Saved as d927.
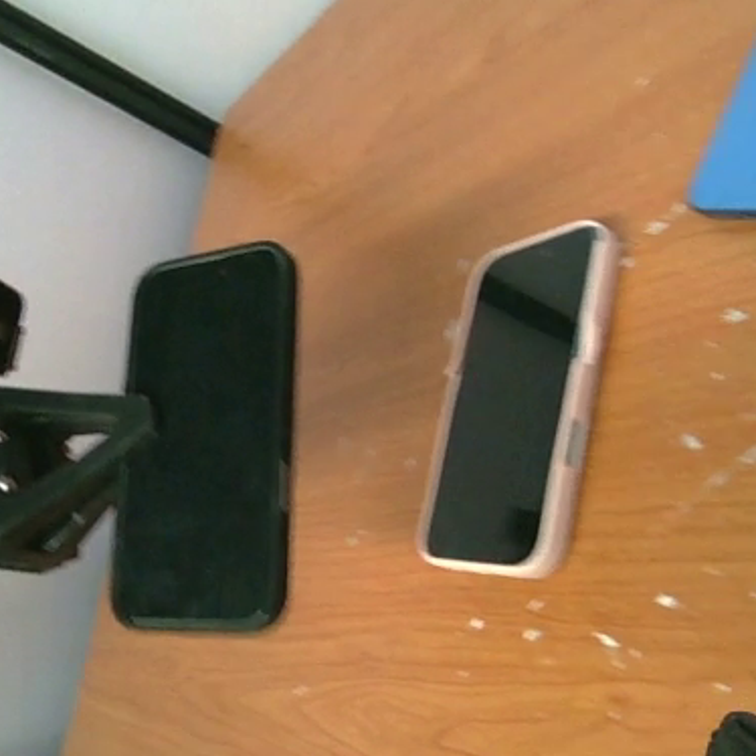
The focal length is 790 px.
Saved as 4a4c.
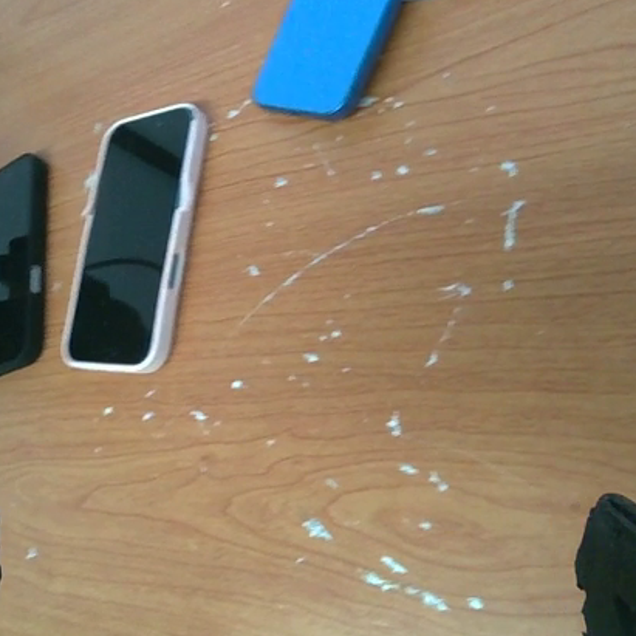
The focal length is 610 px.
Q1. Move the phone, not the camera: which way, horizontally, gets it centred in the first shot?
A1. left

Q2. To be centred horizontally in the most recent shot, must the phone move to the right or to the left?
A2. right

